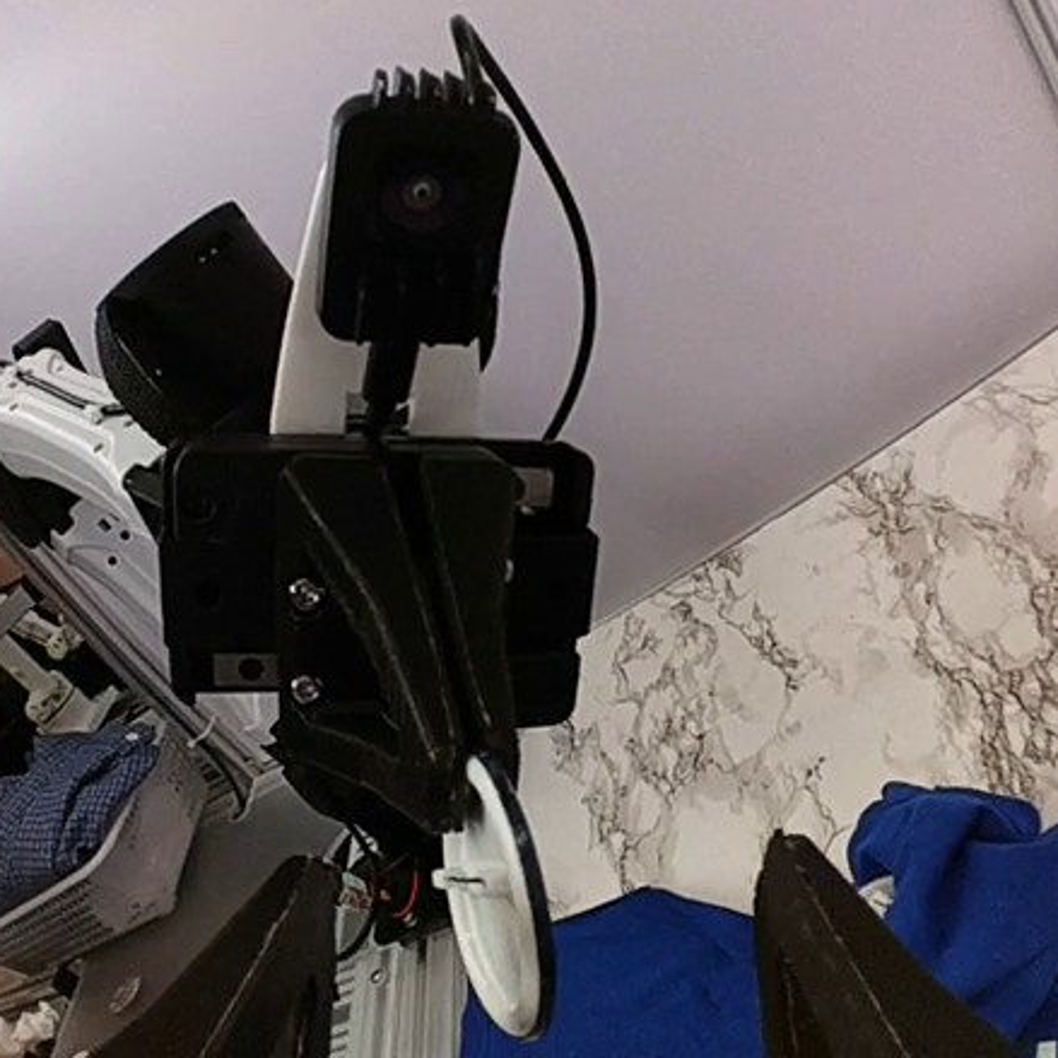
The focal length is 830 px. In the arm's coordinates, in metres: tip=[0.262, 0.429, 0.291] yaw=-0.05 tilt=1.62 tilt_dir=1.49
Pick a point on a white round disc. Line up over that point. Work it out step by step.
White round disc: pixel (490, 878)
Spot straight below the gripper: (537, 896)
Gap right in the picture ≈ -0.007 m
Gap up in the picture ≈ 0.006 m
Picture right, in the arm's axes = (cos(yaw), sin(yaw)) = (cos(-0.05), sin(-0.05)) = (0.999, -0.050)
Picture up, in the arm's axes = (-sin(yaw), cos(yaw)) = (0.050, 0.999)
Move = gap right · picture right + gap up · picture up = -0.007 · (0.999, -0.050) + 0.006 · (0.050, 0.999) = (-0.007, 0.006) m
Goal = tip + move = (0.262, 0.429) + (-0.007, 0.006) = (0.255, 0.435) m
Length of the move = √((-0.007)² + 0.006²) = 0.009 m
Lined up before the move (within 0.02 m)? 0.009 < 0.02, so yes
